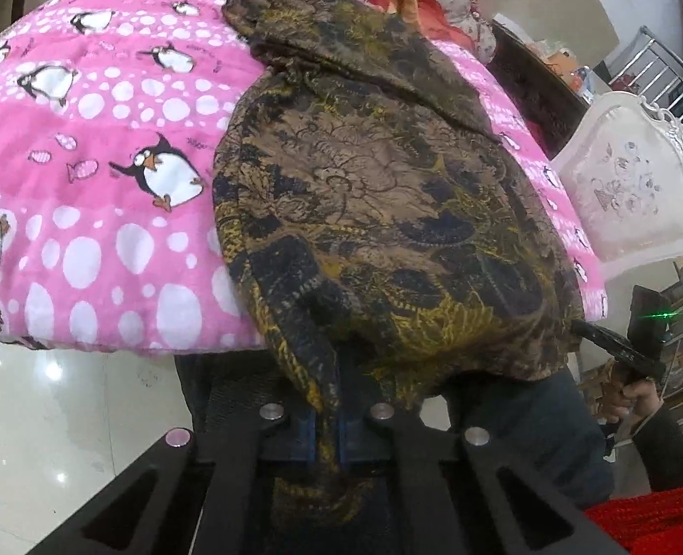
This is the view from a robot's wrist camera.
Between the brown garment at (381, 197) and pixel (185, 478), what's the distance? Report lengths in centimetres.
approximately 17.8 centimetres
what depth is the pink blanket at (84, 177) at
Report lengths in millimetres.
approximately 99 millimetres
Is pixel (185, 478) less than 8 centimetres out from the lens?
yes
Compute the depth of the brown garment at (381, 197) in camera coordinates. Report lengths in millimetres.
approximately 188 millimetres
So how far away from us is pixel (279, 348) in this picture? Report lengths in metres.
approximately 0.097 metres
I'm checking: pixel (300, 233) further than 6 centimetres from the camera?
yes
